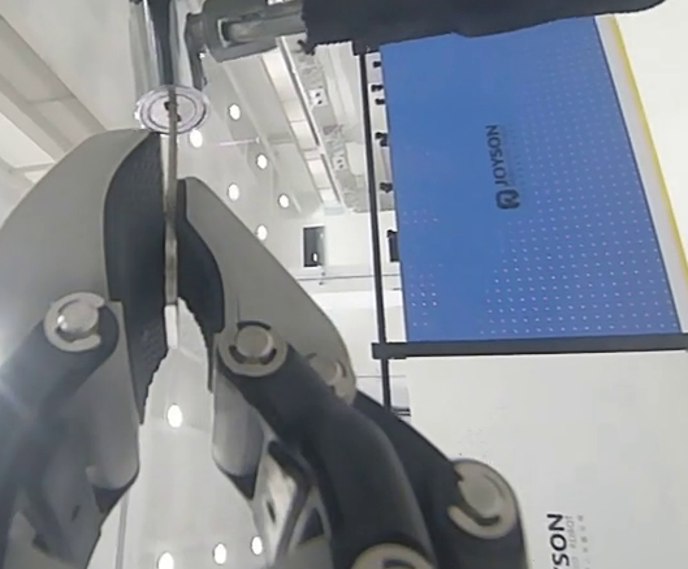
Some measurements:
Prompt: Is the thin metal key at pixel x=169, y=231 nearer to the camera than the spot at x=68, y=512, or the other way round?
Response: The spot at x=68, y=512

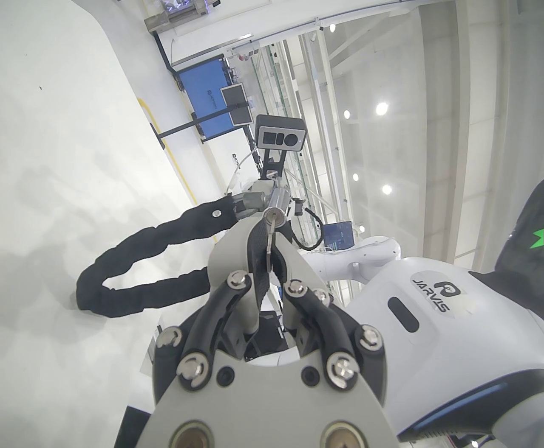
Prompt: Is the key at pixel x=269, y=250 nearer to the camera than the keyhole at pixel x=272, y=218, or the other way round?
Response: The key

